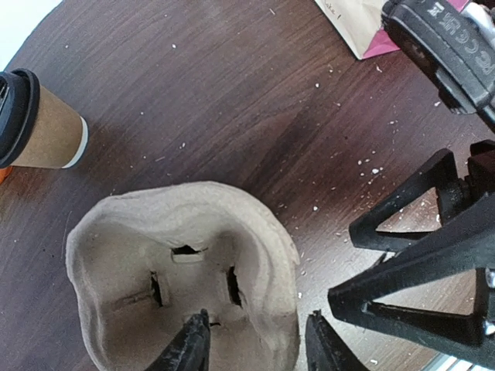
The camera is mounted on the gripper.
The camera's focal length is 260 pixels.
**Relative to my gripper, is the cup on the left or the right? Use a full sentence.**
With respect to the fingers, the cup is located on the left.

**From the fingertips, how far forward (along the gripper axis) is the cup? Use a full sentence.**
The forward offset of the cup from the gripper's fingertips along the gripper's axis is 4.1 in.

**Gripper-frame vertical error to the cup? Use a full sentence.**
For the arm to point straight at the cup, its up/down shift in the gripper's own frame is 2.4 in up.

